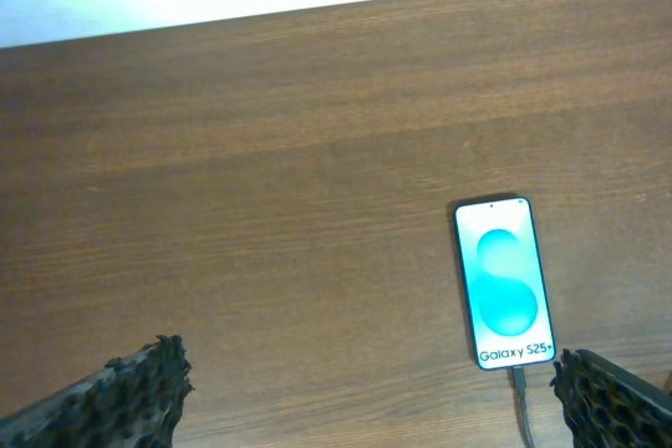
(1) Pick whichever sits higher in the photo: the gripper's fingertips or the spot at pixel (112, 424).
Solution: The gripper's fingertips.
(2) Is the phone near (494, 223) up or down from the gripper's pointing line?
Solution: Down.
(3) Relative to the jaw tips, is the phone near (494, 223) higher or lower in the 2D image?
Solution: Higher.
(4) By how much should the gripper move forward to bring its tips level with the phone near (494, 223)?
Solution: ~11 inches.
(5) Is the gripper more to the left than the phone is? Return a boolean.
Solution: True
